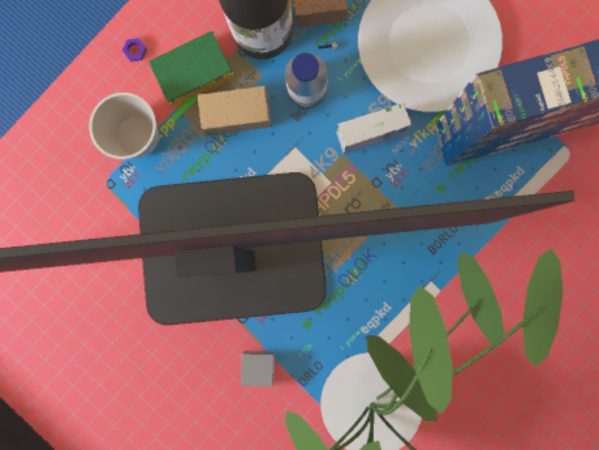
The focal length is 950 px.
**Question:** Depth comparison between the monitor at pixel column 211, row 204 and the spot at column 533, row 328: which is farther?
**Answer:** monitor at pixel column 211, row 204

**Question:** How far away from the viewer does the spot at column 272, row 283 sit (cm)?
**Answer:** 115.3

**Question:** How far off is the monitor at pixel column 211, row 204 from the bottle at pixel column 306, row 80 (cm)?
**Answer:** 21.3

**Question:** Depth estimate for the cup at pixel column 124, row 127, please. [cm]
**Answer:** 117.2

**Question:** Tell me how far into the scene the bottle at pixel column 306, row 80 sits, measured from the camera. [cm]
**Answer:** 104.0

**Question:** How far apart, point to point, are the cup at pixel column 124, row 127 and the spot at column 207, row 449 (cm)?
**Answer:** 40.5

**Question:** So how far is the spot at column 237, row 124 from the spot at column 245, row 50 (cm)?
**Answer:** 10.0

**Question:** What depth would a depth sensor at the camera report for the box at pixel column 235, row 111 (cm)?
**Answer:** 111.5

